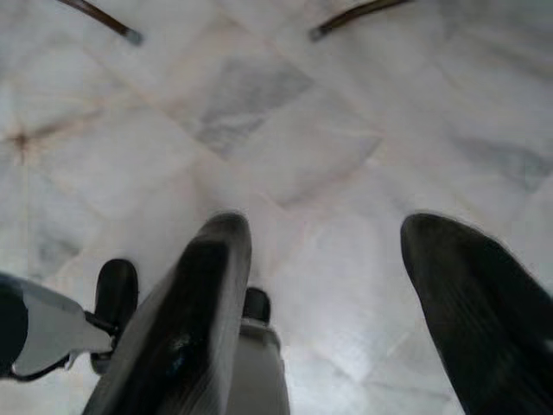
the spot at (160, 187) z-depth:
68 cm.
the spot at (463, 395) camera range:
7 cm.
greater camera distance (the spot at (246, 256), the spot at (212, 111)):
The spot at (212, 111).
